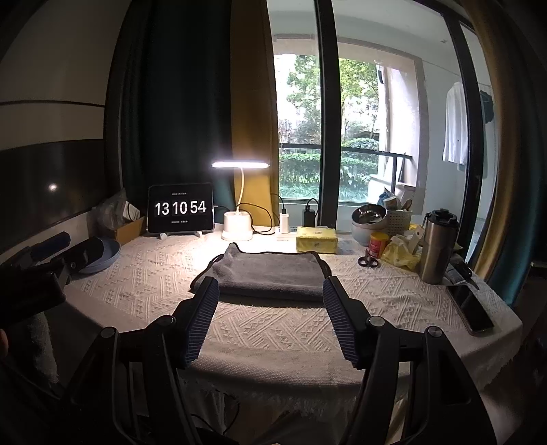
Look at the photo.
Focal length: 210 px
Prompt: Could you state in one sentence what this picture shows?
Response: The picture shows black robotic arms in front of a cloth-covered table that holds a folded grey cloth and assorted household items beside a window.

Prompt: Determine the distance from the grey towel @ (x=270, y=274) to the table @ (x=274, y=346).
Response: Roughly 0.200 m in a straight line.

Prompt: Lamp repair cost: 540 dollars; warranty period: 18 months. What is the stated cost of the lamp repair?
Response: The stated cost of the lamp repair is 540 dollars.

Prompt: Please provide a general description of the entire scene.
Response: A table covered with a pale patterned cloth stands before a large window framed by dark and yellow curtains, with greenery visible outside. A folded grey cloth lies in the middle of the table, surrounded by a lit lamp, a digital clock display, scissors, a metal tumbler and various other items. Black robotic arms or grippers are visible in the foreground and at the left.

